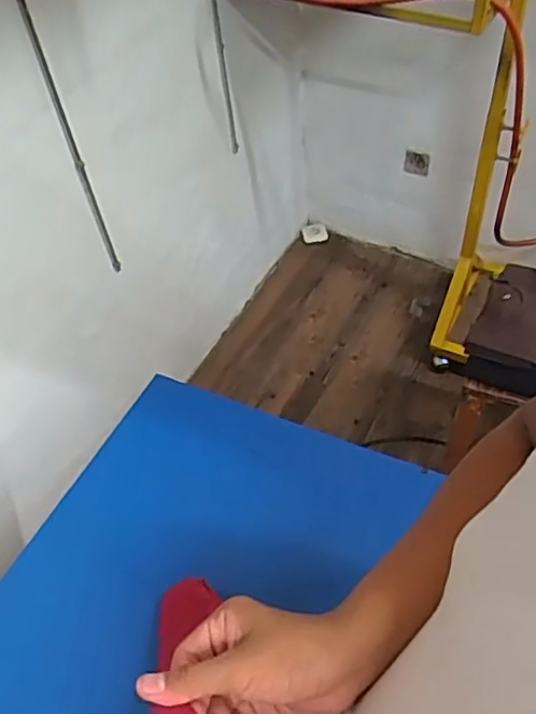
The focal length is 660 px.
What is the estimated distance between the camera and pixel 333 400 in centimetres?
193.1

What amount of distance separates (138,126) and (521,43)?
0.837 meters

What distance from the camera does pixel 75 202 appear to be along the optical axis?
1.308 metres

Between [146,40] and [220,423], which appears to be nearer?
[220,423]

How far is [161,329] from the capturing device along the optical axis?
1.831 m

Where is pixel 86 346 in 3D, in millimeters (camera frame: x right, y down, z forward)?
(-405, -19, 1518)

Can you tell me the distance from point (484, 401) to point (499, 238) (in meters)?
0.747

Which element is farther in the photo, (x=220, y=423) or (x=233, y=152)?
(x=233, y=152)

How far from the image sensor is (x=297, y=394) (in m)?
1.940

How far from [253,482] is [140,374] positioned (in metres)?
0.933

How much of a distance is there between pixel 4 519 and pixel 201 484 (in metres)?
0.781

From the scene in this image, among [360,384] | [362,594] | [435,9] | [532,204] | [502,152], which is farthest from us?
[360,384]

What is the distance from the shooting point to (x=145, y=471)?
2.794 feet

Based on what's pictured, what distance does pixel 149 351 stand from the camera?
5.868 feet

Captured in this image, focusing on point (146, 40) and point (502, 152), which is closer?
point (146, 40)

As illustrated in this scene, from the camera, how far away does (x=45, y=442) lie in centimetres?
147.3

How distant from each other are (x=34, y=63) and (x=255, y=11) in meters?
0.640

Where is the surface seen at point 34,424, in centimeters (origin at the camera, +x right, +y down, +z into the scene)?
(-49.4, 14.6, 143.3)

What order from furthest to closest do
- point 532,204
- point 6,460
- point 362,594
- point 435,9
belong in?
point 532,204 → point 6,460 → point 435,9 → point 362,594

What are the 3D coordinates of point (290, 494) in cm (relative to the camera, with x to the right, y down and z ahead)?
(2.8, 17.6, 83.4)

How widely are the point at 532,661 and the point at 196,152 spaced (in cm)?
163.7

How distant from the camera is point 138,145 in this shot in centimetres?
158.4

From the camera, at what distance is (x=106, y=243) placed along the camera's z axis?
4.797ft
